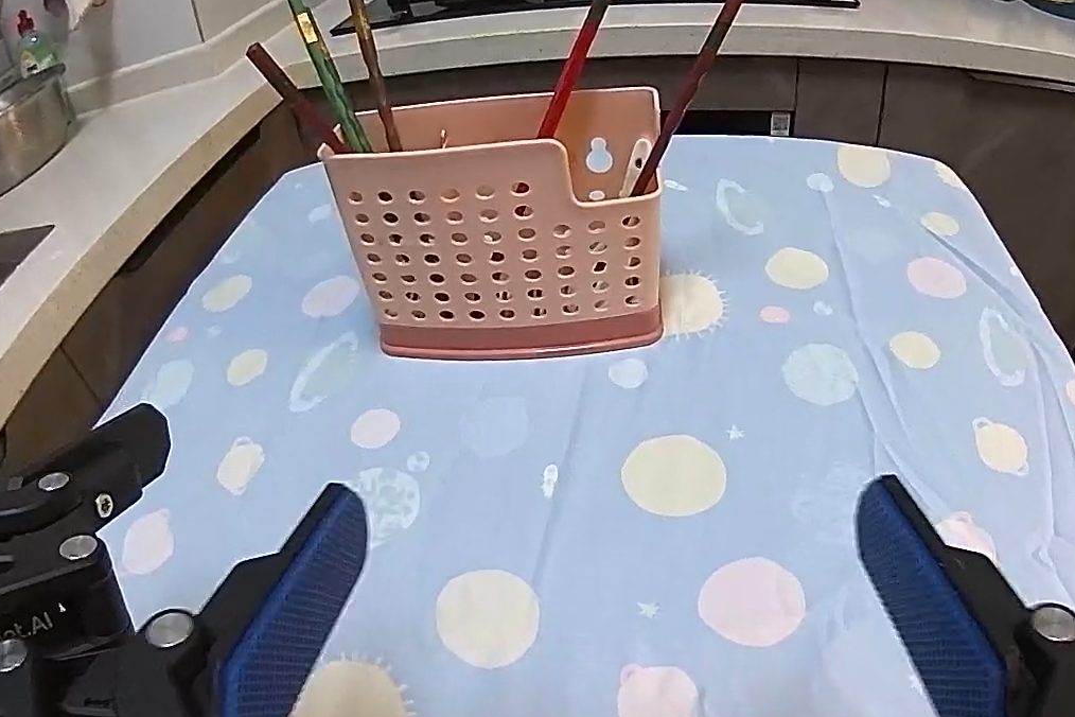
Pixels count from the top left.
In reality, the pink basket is seven inches wide.
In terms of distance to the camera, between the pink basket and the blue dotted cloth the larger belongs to the pink basket.
